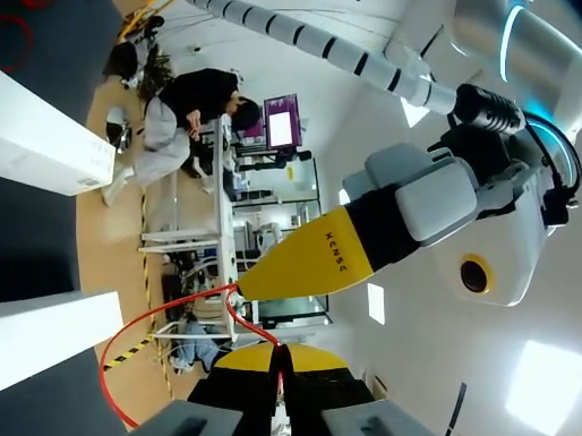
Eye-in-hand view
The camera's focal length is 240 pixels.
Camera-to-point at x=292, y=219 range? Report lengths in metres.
5.62 m
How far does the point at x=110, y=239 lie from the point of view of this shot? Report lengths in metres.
1.28 m
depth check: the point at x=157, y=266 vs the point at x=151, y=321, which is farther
the point at x=157, y=266
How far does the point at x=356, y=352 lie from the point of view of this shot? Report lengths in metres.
4.21 m
